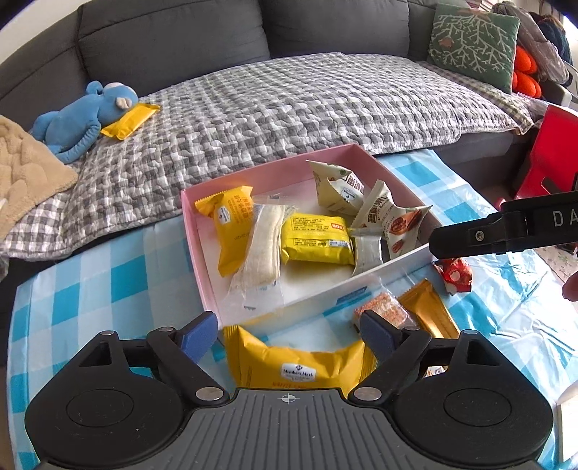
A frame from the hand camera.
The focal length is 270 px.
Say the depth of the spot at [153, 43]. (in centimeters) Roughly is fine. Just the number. 52
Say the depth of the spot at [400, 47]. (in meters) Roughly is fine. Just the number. 0.75
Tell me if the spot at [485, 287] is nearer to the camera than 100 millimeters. No.
